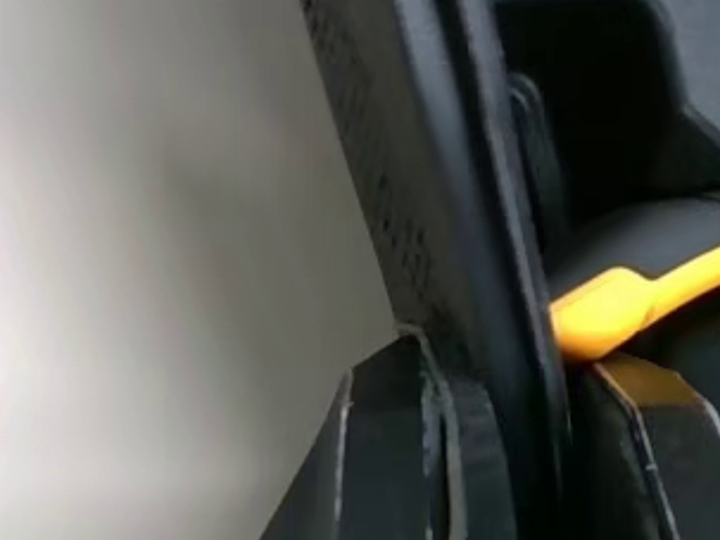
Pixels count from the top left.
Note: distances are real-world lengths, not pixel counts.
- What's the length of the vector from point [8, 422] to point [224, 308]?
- 2.6 cm
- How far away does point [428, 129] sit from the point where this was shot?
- 7.5 cm
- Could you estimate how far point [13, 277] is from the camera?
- 10.9 cm
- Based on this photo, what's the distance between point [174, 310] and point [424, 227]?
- 4.1 cm
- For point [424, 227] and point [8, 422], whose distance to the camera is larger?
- Point [8, 422]
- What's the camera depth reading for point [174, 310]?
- 11.0 cm
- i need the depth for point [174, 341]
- 10.9 cm
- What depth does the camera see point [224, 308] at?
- 11.1 cm
